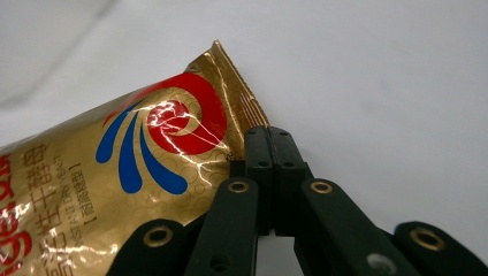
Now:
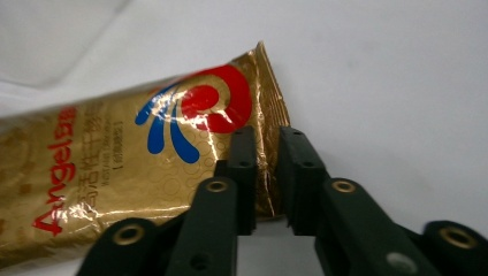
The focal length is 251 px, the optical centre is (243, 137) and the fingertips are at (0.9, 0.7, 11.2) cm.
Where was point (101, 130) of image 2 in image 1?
[54, 180]
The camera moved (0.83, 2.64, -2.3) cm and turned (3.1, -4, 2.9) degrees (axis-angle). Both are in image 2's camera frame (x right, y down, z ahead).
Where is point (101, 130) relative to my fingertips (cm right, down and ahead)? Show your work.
In image 1: (54, 180)
Lens distortion: small
Without the rotation = (54, 180) rotated by (-3.1, 4, -2.9) degrees = (81, 200)
Shift in y = 200 - 130 = 70 px
Pixels from centre = 200 - 137 = 63 px
Depth = (focal length * move down - pixels from centre * move ahead) / shift = (251 * 2.64 - 63 * (-2.3)) / 70 = (662.64 - (-144.9)) / 70 = 807.54 / 70 = 11.5 cm
Right of the camera = (x - centre x) * depth / focal length = (101 - 243) * 11.5 / 251 = -6.5 cm
Down from the camera = (y - centre y) * depth / focal length = (130 - 137) * 11.5 / 251 = -0.3 cm
Offset = (right, down, depth) - fingertips = (-6.5, -0.3, 11.5) - (0.9, 0.7, 11.2) = (-7.4, -1.0, 0.3) cm
Would the fingertips close on that exact spot? no
